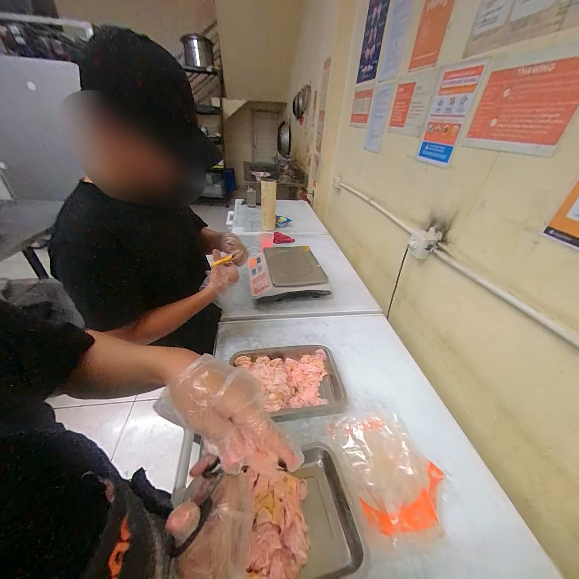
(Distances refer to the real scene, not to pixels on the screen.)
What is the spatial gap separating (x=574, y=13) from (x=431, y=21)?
1.818 feet

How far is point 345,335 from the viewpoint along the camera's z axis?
2.959ft

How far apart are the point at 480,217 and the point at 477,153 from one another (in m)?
0.197

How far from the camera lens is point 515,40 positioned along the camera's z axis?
0.614 m

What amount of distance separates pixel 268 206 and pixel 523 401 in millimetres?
1531

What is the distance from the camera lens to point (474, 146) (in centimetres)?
76.3

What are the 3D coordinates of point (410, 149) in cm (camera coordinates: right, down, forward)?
(51.7, -60.0, 105.1)

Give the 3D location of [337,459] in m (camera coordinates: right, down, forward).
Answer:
(0.103, 0.365, 0.527)

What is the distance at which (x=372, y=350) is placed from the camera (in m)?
0.844

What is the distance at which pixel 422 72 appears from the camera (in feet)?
3.169

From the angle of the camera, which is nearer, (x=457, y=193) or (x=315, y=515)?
(x=315, y=515)

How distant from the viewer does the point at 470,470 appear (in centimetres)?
54.8

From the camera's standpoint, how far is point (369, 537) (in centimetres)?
44.1

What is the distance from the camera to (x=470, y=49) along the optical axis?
2.413 ft

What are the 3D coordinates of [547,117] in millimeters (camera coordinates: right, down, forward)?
(599, -400, 571)

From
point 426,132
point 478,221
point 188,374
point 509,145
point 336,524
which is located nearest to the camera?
point 188,374

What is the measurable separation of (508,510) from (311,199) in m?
2.356

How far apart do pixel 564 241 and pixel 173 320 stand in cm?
97.6

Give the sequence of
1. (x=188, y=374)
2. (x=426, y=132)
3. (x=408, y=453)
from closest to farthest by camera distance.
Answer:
(x=188, y=374), (x=408, y=453), (x=426, y=132)

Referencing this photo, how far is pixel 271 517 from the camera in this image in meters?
0.454

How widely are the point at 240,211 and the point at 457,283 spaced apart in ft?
5.081

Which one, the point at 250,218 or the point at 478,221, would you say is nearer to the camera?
the point at 478,221

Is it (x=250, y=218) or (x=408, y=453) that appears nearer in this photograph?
(x=408, y=453)
